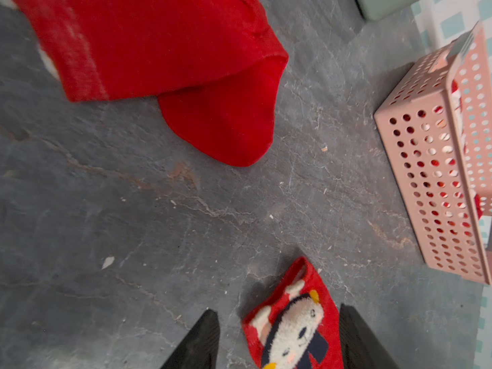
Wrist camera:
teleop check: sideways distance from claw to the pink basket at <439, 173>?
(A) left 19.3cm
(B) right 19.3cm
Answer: B
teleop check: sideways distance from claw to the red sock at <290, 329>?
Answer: Right 1.0cm.
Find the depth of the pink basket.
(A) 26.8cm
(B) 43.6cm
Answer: A
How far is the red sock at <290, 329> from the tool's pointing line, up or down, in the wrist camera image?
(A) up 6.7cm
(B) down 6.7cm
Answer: B
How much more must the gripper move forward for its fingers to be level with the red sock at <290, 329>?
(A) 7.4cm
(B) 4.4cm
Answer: B
